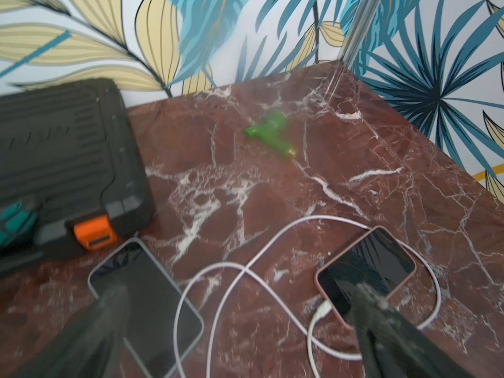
**How far does the hand need to go straight ahead to be even with the pink-cased phone @ 376,227? In centimetres, please.**
24.2 cm

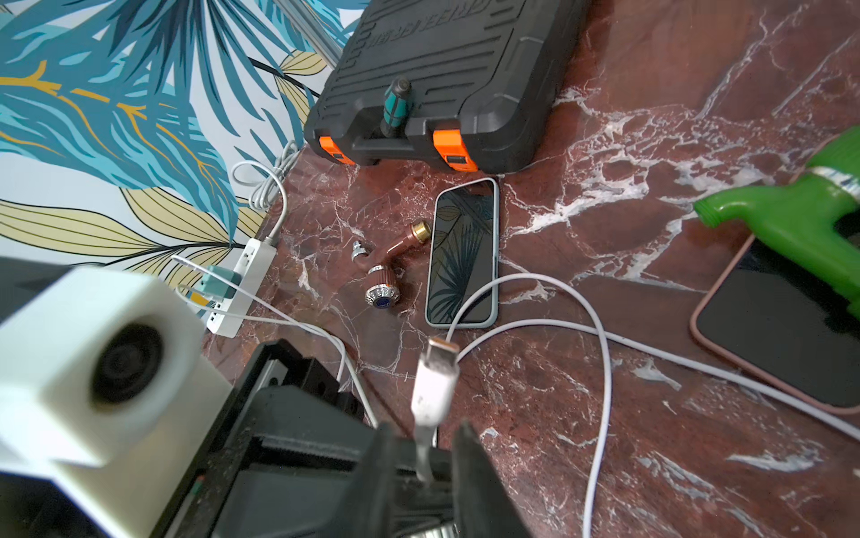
**How far does the hand need to go straight ahead to be even with the teal screwdriver @ 398,94? In centimetres, please.**
27.7 cm

